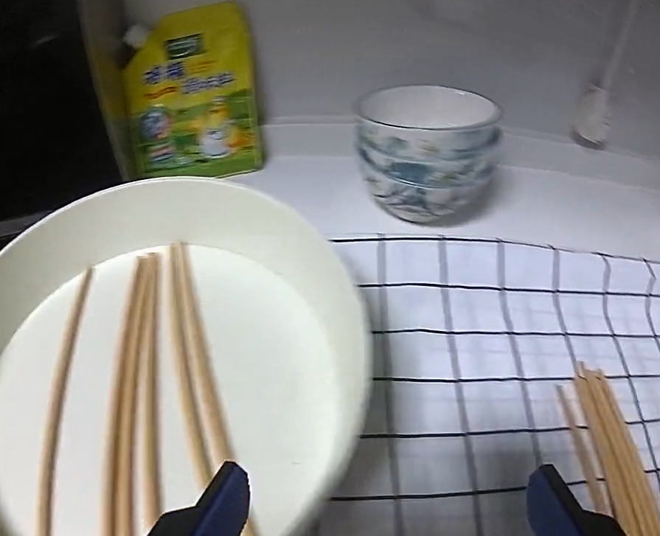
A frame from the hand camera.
- What's the distance from my viewpoint to the spot at pixel <293, 354>? Use a full sentence.
- The estimated depth of the spot at pixel <293, 354> from the camera is 27.5 cm.
- Determine the distance from the spot at pixel <255, 389> to the spot at pixel <320, 105>. Use a full sentence.
- Measured point to point, the spot at pixel <255, 389> and the spot at pixel <320, 105> are 30.5 cm apart.
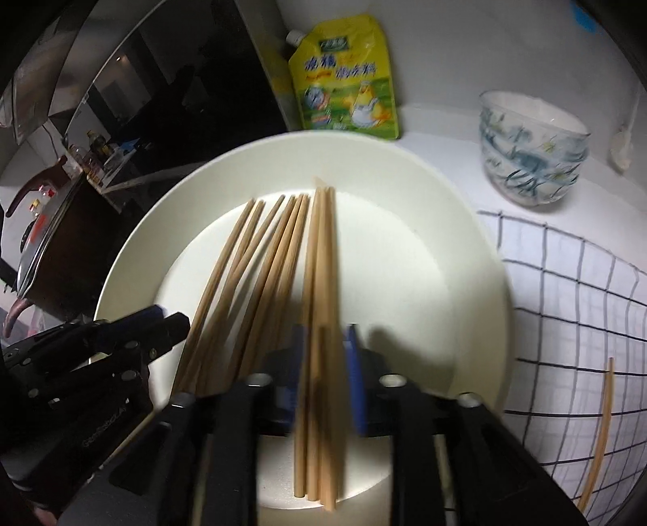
- What's the distance from my viewpoint to the spot at pixel <409, 472>? Use a full sentence.
- The estimated depth of the spot at pixel <409, 472> from the camera is 4.2 cm.
- Determine the distance from the spot at pixel <281, 128> to the spot at pixel <212, 350>. Use a full sentence.
- Measured point to point, the spot at pixel <281, 128> and the spot at pixel <212, 350> are 26.4 cm apart.
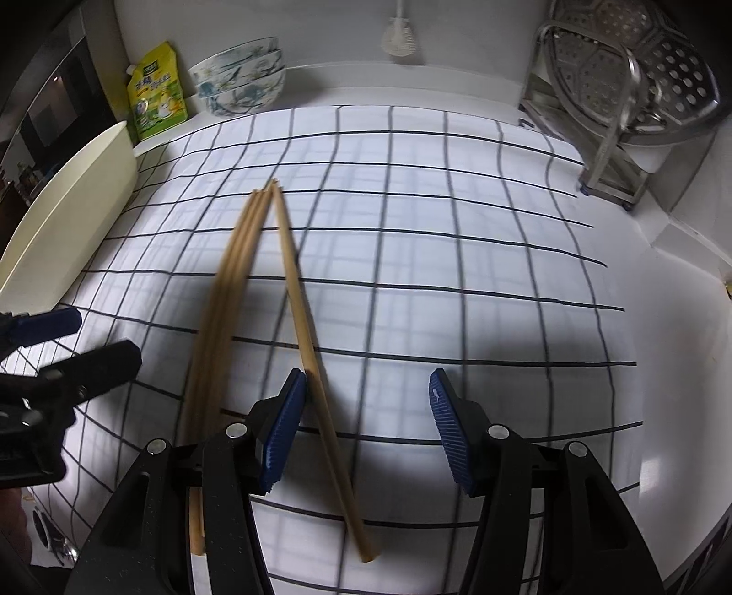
- What's the distance from my viewpoint to the spot at pixel <133, 239>? Use a full sentence.
- The estimated depth of the spot at pixel <133, 239> from the camera is 18.4 cm.
- Determine the distance from the spot at pixel <454, 205> to the spot at pixel <231, 453>. Use a full sentence.
- Measured point to point, the spot at pixel <454, 205> and the spot at pixel <231, 453> are 18.7 cm apart.
